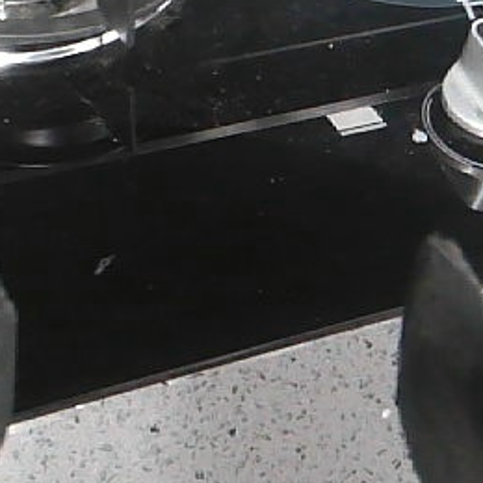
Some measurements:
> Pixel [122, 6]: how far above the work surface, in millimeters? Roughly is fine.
~27 mm.
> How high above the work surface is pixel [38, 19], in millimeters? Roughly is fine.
~15 mm.
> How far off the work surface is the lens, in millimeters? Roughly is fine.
~283 mm.
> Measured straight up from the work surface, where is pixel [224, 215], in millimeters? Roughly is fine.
~0 mm.
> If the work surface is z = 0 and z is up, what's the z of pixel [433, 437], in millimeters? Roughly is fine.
~182 mm.
